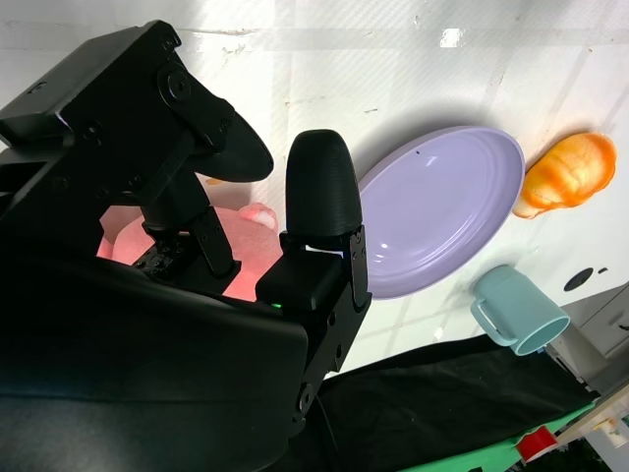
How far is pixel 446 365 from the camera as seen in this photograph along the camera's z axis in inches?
37.19

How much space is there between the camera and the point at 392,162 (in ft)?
0.91

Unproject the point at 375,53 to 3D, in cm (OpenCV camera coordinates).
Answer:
(3.7, -11.8, 24.5)

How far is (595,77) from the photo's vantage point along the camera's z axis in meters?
0.34

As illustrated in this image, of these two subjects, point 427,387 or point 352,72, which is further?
point 427,387

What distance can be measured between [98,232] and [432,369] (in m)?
0.97

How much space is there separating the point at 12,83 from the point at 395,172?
9.83 inches

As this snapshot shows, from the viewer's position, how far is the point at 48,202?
0.06 meters

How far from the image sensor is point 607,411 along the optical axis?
1.90 meters

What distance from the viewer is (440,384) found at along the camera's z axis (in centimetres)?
90.6

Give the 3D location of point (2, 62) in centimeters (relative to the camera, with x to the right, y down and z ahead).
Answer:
(-14.5, -8.1, 17.6)

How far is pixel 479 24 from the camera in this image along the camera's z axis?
0.26m

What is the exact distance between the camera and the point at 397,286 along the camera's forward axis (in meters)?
0.41

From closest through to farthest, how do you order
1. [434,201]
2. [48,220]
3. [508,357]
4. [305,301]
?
[48,220], [305,301], [434,201], [508,357]

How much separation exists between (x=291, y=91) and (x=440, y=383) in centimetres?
85.3

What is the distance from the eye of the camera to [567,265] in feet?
1.97

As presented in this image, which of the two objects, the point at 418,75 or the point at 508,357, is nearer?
the point at 418,75

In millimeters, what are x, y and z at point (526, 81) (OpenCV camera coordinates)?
(168, -127, 309)

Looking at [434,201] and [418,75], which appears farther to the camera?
[434,201]

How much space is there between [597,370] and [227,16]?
2.28m

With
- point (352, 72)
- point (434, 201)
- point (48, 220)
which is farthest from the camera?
point (434, 201)

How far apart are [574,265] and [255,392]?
0.68 meters

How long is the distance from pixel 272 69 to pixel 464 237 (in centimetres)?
28.1
